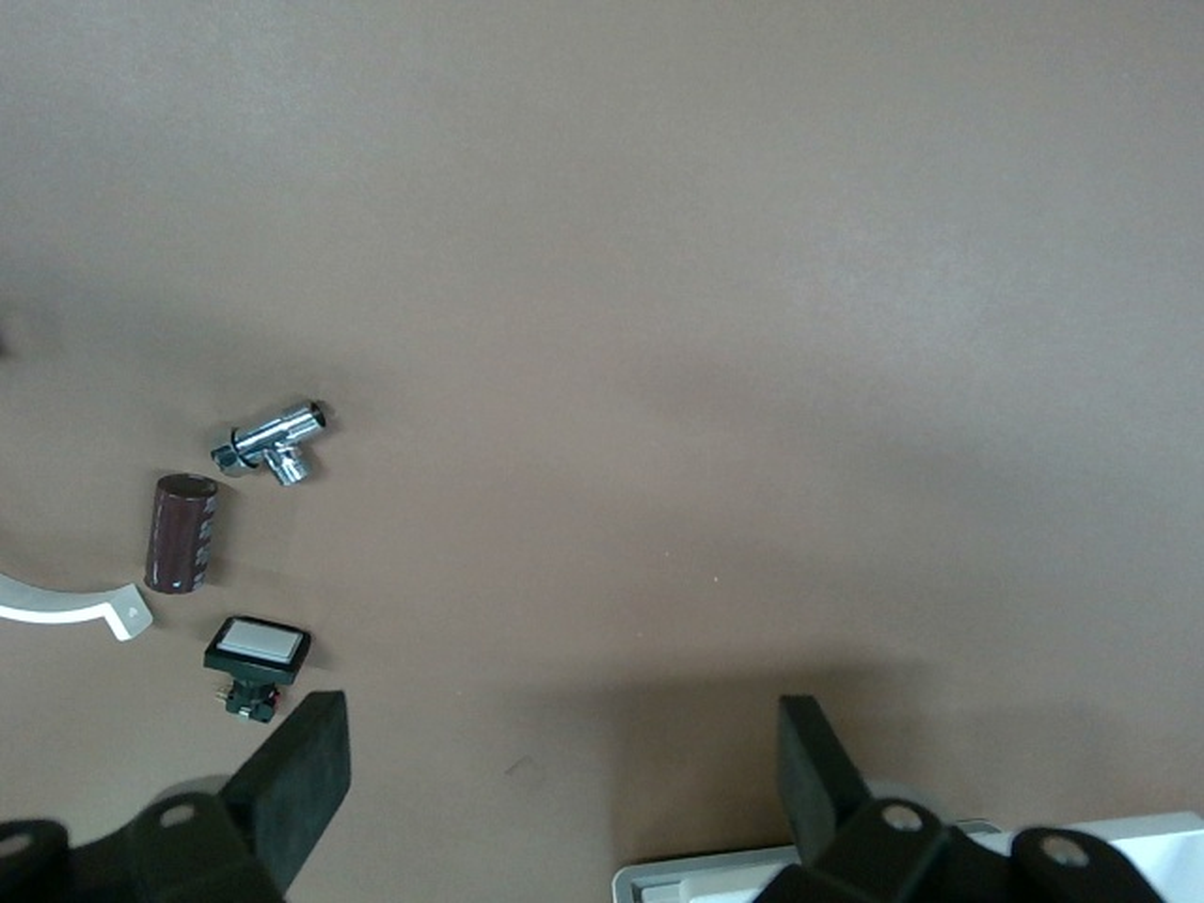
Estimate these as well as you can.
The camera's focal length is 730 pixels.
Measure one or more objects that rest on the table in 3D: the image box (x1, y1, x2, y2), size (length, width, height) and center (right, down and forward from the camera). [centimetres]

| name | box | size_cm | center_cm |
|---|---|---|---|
| chrome metal pipe fitting | [211, 401, 325, 485] | [5.9, 3.7, 2.1] | [-17.4, -0.2, 39.6] |
| brown cylindrical capacitor | [145, 474, 218, 594] | [6.4, 3.1, 2.4] | [-23.0, 4.4, 40.4] |

